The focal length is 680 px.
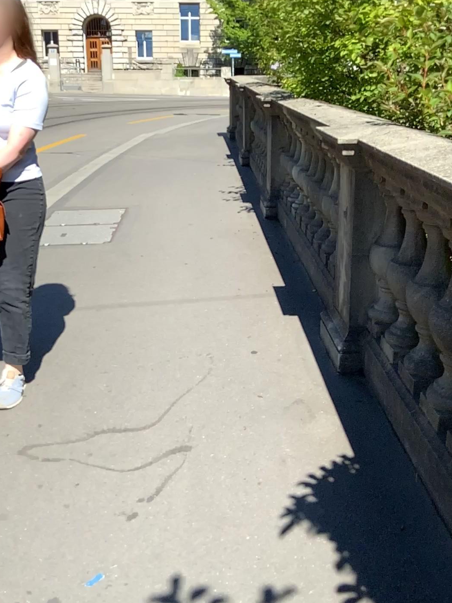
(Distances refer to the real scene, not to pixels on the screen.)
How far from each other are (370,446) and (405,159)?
1.04 meters

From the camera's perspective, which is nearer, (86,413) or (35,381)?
(86,413)

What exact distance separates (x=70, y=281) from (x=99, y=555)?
2684mm

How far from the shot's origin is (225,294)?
4138 millimetres

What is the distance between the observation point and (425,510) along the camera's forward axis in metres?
2.15

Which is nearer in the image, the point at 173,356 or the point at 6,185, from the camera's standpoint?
the point at 6,185

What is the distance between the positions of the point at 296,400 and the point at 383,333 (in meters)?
0.46

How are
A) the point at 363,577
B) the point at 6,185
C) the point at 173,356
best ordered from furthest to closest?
1. the point at 173,356
2. the point at 6,185
3. the point at 363,577

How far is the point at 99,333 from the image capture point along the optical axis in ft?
11.9

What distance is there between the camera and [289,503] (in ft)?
7.26

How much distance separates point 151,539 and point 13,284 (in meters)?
1.28

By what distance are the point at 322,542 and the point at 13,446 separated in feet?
3.99

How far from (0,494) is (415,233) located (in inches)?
68.7

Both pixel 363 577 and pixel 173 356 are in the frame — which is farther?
pixel 173 356

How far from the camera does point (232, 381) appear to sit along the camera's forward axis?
3043 millimetres

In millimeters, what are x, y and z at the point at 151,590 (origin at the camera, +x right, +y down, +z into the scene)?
(-200, 774, 1885)

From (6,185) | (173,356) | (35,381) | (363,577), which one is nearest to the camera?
(363,577)

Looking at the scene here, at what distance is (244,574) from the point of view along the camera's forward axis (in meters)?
1.93

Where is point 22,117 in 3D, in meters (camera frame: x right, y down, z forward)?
(-0.83, -0.75, 2.76)

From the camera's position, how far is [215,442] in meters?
2.57

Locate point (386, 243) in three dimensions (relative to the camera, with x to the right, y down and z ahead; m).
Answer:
(0.68, -0.25, 2.87)

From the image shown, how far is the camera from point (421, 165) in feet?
6.52

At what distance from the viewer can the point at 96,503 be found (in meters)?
2.25
